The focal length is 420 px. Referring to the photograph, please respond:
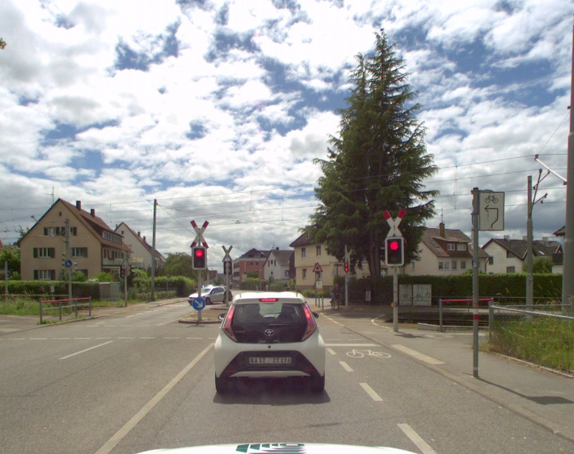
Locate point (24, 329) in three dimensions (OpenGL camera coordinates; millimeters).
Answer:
(-9999, -3797, -15030)

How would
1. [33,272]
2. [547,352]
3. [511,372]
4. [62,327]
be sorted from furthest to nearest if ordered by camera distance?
[33,272] > [62,327] > [547,352] > [511,372]

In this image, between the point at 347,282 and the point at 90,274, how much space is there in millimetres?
40615

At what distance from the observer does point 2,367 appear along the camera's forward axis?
780 centimetres

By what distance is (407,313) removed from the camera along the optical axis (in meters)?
23.8

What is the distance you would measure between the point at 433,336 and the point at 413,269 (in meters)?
52.4

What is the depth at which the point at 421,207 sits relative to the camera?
27.5 m

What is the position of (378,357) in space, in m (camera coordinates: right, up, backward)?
(1.92, -2.75, -8.71)

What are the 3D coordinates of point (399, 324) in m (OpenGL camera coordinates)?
(4.88, -4.28, -18.31)

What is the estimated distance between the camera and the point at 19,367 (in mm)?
7653

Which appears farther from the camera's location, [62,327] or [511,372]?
[62,327]

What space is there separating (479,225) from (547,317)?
234cm

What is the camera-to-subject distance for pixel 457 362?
8.06 meters

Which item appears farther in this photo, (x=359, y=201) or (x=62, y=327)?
(x=359, y=201)

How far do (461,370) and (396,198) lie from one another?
866 inches

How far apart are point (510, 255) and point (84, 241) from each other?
6484 cm

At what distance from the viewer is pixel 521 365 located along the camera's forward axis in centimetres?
759

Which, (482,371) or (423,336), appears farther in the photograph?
(423,336)

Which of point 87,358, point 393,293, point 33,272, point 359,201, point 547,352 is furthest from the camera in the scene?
point 33,272

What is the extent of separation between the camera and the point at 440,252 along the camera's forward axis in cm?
5937

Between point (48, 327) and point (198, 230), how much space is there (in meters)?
7.14

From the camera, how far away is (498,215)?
7.15 m

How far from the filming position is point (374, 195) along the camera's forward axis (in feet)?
93.8
